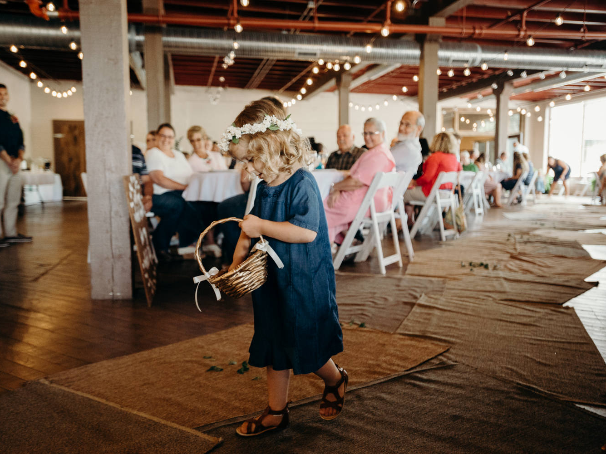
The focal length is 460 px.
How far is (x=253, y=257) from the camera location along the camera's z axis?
1352 millimetres

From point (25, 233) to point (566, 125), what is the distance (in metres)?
17.7

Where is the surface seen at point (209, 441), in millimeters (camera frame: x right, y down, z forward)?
(-294, 678, 1449)

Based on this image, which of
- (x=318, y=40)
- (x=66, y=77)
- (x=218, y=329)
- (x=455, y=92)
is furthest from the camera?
(x=455, y=92)

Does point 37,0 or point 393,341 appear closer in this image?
point 393,341

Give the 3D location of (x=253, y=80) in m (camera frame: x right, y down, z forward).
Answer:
(-1.44, -4.28, 13.40)

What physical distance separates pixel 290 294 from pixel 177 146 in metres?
4.97

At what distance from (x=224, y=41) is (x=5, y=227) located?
4406mm

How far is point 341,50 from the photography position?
8.10 m

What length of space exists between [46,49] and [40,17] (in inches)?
132

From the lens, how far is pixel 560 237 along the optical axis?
19.3ft

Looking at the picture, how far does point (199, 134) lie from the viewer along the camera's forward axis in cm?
505

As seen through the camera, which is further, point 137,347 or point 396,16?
point 396,16

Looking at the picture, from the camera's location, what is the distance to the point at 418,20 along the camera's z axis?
8687 millimetres

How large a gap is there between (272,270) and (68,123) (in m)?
14.3

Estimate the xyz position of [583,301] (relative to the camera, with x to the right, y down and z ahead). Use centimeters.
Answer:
(184, 49, 308)

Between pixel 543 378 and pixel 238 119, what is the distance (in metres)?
1.60

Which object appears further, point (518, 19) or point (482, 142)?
point (482, 142)

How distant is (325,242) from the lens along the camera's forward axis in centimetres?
154

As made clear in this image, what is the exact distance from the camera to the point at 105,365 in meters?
2.02

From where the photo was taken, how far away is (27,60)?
35.3 ft

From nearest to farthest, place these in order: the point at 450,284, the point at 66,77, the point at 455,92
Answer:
the point at 450,284, the point at 66,77, the point at 455,92

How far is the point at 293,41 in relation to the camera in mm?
7804
